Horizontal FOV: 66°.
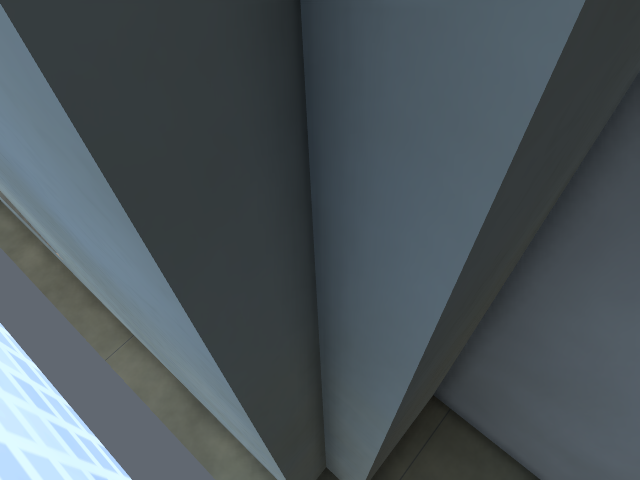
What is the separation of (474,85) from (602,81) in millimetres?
134

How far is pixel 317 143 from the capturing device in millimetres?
252

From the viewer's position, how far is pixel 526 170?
8.57 inches

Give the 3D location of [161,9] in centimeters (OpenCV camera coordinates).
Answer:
(-4.8, -6.9, 14.7)

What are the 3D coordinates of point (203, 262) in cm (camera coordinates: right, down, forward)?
(-5.8, 1.1, 24.4)

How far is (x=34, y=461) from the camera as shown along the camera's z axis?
129.2 centimetres

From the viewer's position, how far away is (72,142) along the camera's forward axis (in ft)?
0.537

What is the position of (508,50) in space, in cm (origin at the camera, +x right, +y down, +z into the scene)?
(5.6, -5.7, 14.6)

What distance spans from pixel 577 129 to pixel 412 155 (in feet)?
0.479

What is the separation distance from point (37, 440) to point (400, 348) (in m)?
1.513

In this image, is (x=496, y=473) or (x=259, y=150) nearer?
(x=259, y=150)

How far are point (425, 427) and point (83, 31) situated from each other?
1.289 meters

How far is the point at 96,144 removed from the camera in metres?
0.156

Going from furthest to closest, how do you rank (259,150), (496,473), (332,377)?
(496,473), (332,377), (259,150)

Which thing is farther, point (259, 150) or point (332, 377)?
point (332, 377)

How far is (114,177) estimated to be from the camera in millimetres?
169

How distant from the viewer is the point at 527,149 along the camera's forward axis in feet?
0.610

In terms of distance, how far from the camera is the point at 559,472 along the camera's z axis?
108.5 centimetres

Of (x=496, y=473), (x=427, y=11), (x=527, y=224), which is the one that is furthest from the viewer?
(x=496, y=473)

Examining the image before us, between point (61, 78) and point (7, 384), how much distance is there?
75.75 inches

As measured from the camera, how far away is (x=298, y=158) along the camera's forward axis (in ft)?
0.851

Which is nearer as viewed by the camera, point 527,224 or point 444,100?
point 444,100

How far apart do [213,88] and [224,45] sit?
16 mm
